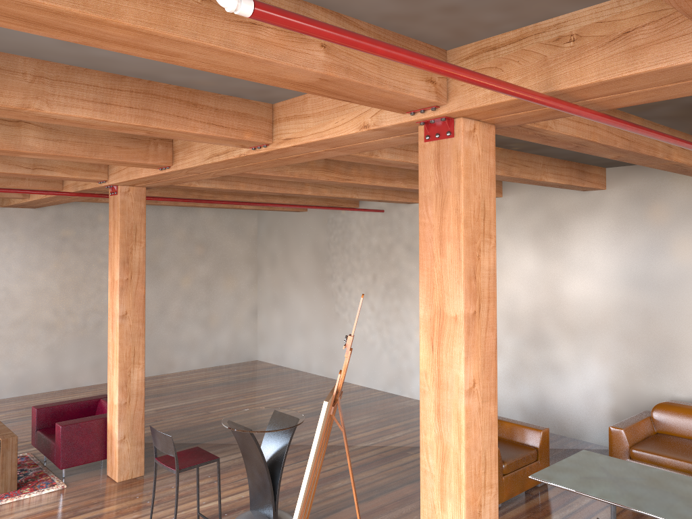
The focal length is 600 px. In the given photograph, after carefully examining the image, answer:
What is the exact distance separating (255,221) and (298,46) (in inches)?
424

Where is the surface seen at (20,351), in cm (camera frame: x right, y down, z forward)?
(-534, 197, 982)

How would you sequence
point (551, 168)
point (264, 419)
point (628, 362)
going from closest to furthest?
point (264, 419) → point (551, 168) → point (628, 362)

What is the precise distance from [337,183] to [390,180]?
2.31ft

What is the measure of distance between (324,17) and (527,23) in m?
0.88

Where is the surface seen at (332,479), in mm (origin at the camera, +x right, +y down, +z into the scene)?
(-138, 2590, 6261)

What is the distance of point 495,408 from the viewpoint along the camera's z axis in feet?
10.3

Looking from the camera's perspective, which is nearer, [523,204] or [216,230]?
[523,204]

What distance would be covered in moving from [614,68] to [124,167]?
4809 millimetres

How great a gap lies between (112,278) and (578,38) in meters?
5.37

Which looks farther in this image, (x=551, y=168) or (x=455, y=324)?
(x=551, y=168)

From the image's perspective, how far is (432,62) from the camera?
1.95 meters

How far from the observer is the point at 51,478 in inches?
247

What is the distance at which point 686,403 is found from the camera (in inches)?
255

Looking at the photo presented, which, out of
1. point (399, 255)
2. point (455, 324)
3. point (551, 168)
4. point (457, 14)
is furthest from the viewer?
point (399, 255)

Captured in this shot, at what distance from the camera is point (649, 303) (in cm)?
692

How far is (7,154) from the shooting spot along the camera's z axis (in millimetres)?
4438

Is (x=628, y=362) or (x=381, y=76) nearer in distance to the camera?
(x=381, y=76)

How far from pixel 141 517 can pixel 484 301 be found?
13.4 ft

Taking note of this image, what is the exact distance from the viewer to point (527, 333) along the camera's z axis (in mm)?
8088

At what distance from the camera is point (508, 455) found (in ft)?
19.0

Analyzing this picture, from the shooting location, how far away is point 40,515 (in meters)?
5.44

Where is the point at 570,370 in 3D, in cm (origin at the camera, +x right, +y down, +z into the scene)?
(286, 177, 763)
